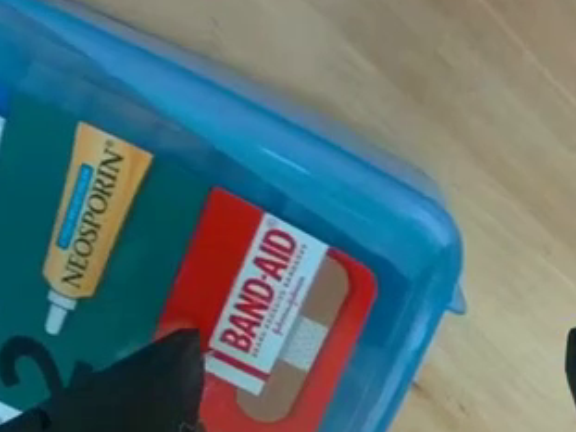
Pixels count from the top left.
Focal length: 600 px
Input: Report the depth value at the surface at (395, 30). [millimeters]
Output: 138
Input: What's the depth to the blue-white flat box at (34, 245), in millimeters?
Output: 115
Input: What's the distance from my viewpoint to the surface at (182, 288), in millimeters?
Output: 112
